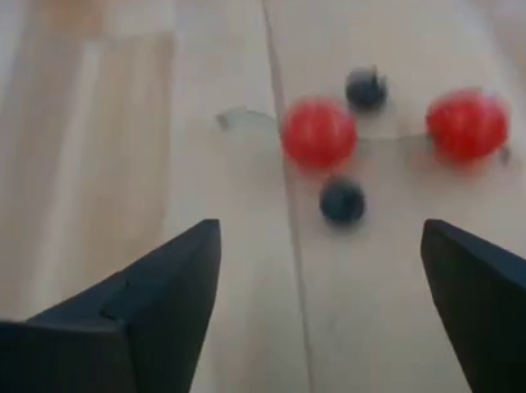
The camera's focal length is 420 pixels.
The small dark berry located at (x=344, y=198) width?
1.5 cm
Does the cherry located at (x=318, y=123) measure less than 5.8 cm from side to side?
yes
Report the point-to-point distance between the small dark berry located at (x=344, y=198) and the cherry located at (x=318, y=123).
2.7 cm
